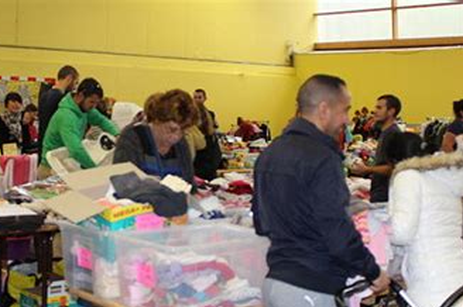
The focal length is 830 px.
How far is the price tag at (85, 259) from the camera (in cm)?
315.4
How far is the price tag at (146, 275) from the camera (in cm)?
284.0
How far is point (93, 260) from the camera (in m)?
3.115
